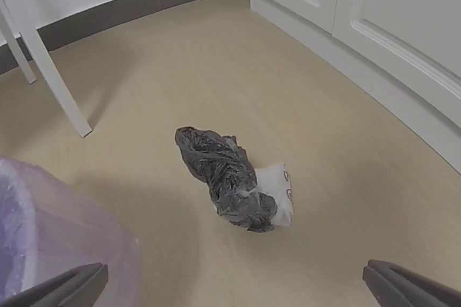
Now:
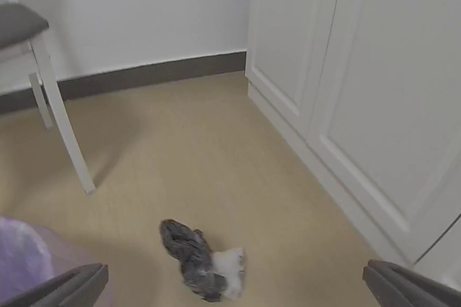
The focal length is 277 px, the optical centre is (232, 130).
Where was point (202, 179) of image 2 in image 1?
[216, 96]
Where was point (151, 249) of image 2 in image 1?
[169, 183]
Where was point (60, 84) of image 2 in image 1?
[39, 31]
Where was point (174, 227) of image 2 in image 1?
[195, 136]
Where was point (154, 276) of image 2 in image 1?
[177, 216]
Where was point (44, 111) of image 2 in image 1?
[25, 67]
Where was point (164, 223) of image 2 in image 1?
[181, 131]
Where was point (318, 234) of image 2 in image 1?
[367, 137]
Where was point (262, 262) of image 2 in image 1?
[310, 178]
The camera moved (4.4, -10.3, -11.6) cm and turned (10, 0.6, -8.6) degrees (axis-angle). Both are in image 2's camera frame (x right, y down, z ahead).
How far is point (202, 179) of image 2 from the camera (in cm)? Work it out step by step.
In image 1: (216, 96)
Lens distortion: small
Without the rotation = (216, 96) rotated by (-10, -0.6, 8.6) degrees = (215, 142)
Parallax in y = 142 - 179 = -37 px
Pixels from centre = 142 - 130 = 12 px
Depth = (focal length × move down - pixels from centre × move ahead) / parallax = (277 × (-10.3) - 12 × (-11.6)) / (-37) = (-2853.1 - (-139.2)) / (-37) = -2713.9 / (-37) = 73.3 cm
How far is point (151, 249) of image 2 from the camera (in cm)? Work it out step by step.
In image 1: (169, 183)
Lens distortion: too large to triangulate
Depth by eye ≈ 55.5 cm
